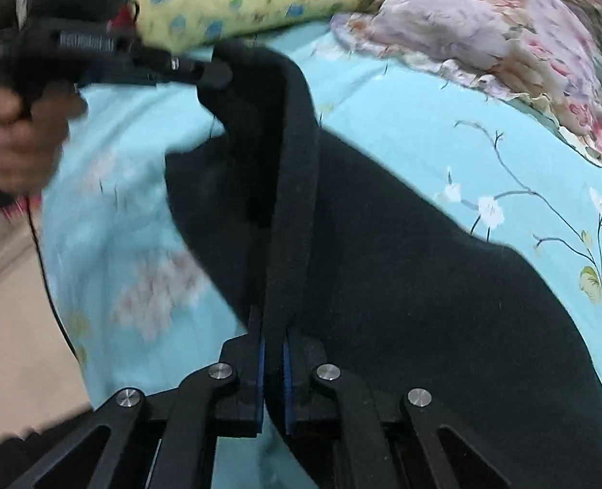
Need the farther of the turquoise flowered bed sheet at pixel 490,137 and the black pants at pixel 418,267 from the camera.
the turquoise flowered bed sheet

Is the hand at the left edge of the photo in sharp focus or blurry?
The hand at the left edge is blurry.

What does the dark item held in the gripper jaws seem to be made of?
Soft woven or knit fabric

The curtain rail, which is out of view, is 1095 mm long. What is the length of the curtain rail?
The curtain rail is 1095 mm long.

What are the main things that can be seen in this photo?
Two black grippers, a hand, a dark garment, a flowered sheet, patterned fabrics

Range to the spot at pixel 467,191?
20.9 centimeters

